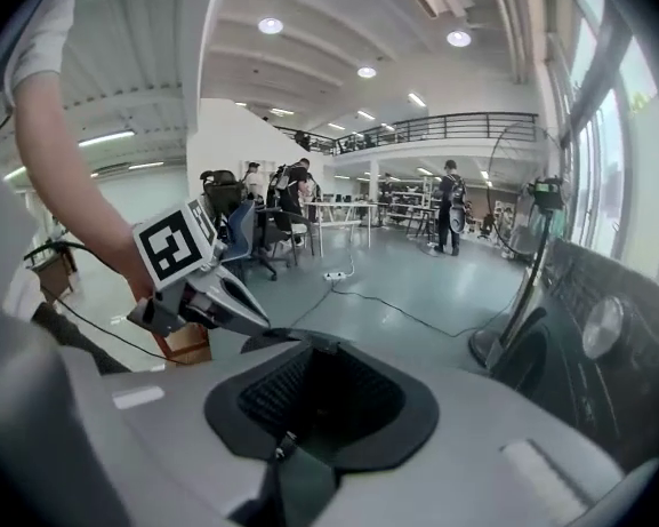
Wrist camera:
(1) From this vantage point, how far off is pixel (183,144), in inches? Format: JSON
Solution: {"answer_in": 104.5}
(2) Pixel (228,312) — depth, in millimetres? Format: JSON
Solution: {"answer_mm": 160}
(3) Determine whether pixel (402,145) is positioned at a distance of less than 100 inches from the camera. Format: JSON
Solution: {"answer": false}
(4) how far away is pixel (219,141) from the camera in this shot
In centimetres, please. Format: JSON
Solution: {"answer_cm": 300.6}
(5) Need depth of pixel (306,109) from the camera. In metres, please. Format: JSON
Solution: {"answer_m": 3.756}
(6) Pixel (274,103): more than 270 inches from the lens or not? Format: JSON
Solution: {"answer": false}
